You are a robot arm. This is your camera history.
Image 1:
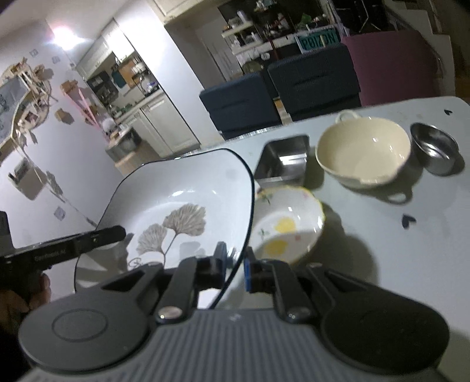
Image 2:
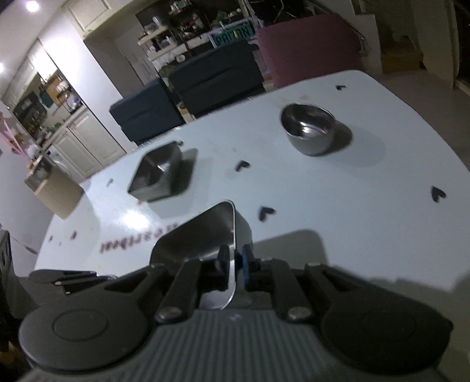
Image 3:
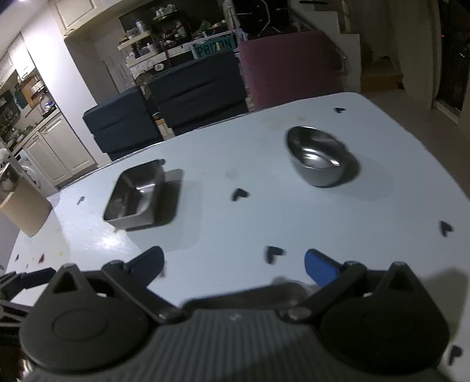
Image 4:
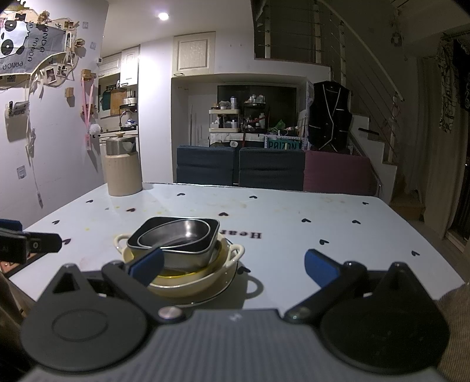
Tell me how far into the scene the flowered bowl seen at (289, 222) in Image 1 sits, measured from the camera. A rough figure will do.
~352 mm
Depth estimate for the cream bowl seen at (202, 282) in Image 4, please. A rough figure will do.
~295 mm
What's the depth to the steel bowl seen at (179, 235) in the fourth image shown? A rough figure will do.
~367 mm
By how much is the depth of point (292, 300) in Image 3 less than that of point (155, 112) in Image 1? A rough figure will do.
1992 mm
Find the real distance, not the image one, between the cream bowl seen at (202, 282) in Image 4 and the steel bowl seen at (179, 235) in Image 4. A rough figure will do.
~105 mm
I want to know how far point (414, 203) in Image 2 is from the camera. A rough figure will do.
~211 mm
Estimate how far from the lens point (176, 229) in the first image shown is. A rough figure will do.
~189 mm
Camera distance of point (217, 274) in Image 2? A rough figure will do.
~94 mm
